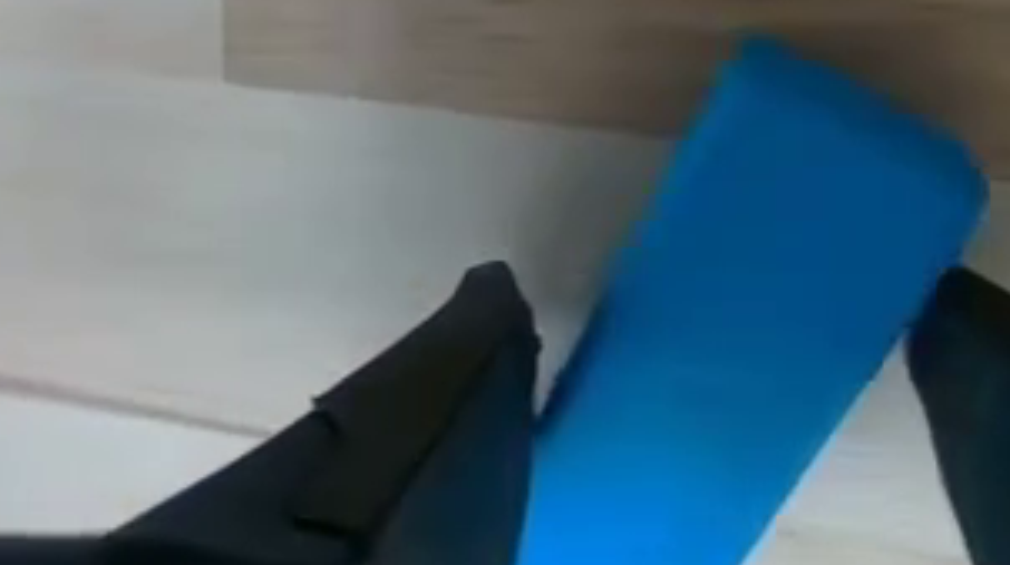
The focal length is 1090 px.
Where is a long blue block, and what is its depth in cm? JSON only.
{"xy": [797, 242], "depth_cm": 8.7}
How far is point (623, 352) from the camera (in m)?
0.092
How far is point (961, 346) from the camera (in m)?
0.093
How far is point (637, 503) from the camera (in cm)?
9.7
